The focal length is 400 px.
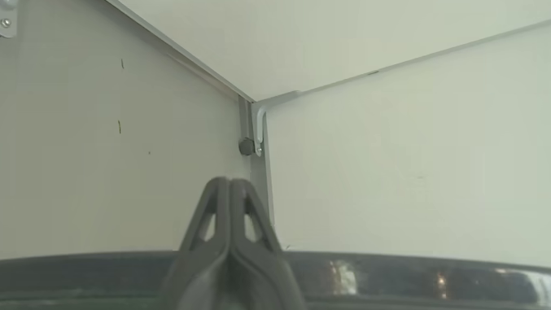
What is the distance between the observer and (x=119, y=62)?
86.6 cm

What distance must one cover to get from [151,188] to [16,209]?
1.059ft

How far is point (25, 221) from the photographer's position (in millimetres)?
574

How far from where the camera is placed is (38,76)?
2.147 ft

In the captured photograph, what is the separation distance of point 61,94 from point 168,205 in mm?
345

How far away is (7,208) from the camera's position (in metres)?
0.550

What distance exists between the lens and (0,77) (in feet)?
1.917

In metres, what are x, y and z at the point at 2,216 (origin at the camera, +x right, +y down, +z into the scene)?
(-0.391, 0.090, 0.541)

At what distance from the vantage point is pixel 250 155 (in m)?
1.238

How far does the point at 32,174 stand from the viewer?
602 mm

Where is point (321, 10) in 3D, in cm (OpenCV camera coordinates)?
(10.1, -31.7, 87.8)

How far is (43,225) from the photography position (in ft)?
1.966

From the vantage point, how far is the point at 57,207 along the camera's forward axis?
24.87 inches

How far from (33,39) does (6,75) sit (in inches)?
4.14

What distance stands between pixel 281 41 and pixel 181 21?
245 mm

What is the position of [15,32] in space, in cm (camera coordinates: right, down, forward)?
(-40.9, -19.2, 57.3)
